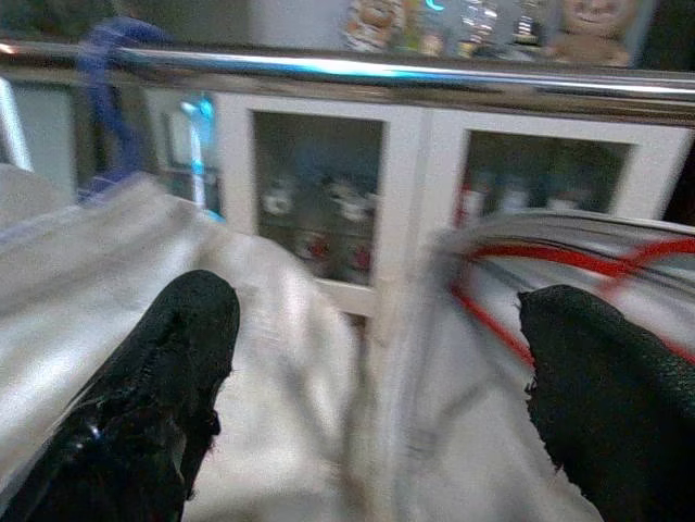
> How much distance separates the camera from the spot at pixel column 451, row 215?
I'd say 0.743 m.
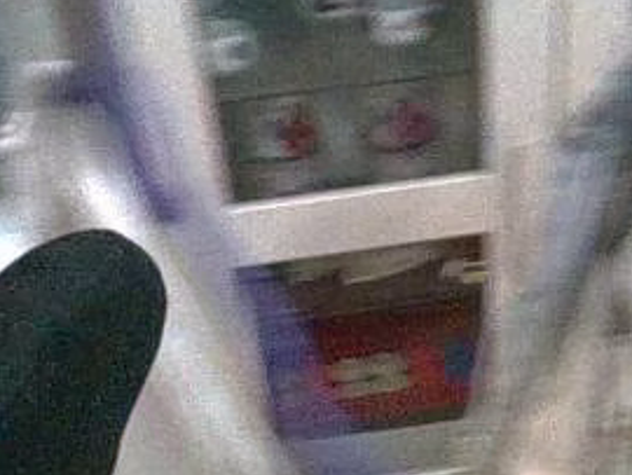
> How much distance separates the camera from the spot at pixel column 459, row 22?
I'd say 0.826 m.
